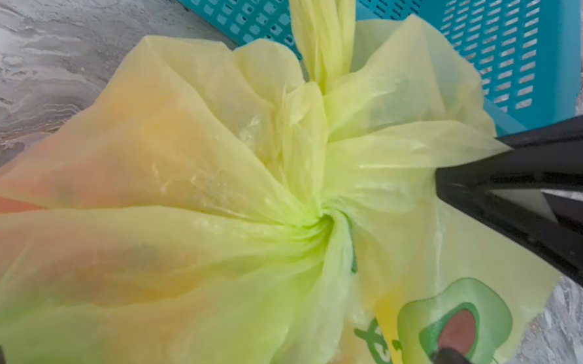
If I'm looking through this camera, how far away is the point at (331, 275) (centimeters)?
roughly 14.1 centimeters

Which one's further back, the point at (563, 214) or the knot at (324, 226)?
the point at (563, 214)

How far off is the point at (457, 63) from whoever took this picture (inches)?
roughly 7.5 inches

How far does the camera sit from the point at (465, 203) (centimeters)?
roughly 17.0 centimeters

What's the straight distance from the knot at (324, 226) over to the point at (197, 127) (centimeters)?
roughly 4.8 centimeters

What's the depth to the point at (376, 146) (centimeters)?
roughly 15.0 centimeters

